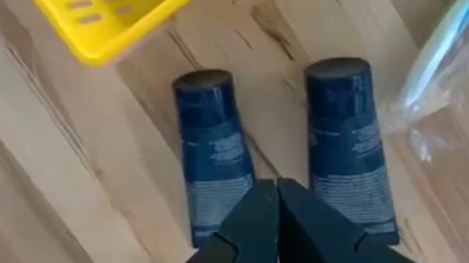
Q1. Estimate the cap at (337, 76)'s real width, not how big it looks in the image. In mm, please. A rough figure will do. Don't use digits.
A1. twenty-eight millimetres

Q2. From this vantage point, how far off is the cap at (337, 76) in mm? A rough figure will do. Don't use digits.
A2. one hundred eighty-five millimetres

